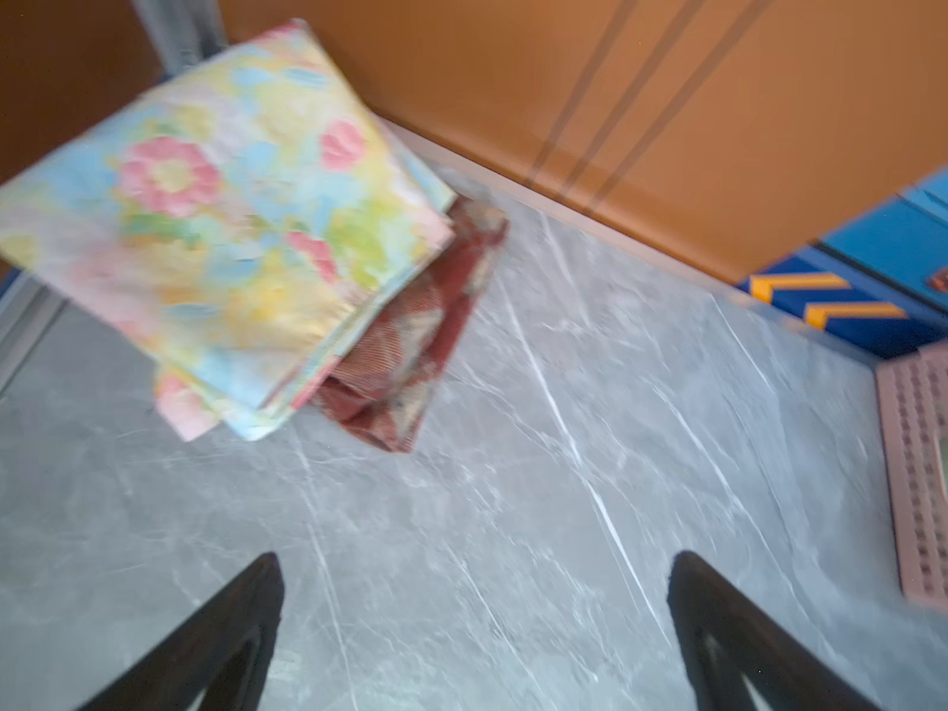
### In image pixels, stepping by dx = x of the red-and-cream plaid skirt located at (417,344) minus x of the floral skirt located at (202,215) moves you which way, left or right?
Right.

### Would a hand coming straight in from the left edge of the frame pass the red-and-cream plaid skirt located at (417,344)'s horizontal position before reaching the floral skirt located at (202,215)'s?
No.

